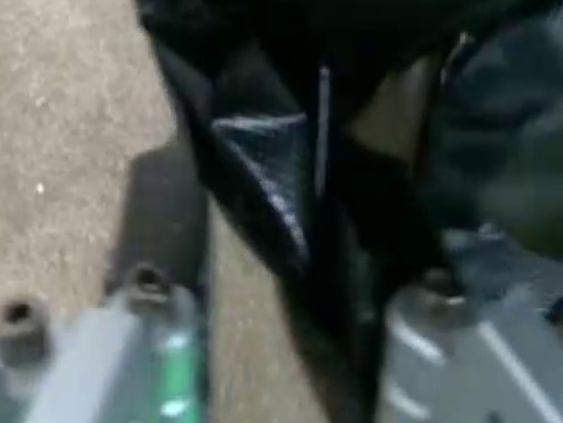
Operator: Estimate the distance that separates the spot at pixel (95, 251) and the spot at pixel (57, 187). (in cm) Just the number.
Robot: 3.8
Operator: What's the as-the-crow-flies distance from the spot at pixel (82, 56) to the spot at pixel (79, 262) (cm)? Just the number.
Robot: 10.0
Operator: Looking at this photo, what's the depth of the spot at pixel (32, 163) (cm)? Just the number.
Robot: 38.1
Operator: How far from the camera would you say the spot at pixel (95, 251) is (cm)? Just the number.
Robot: 38.0
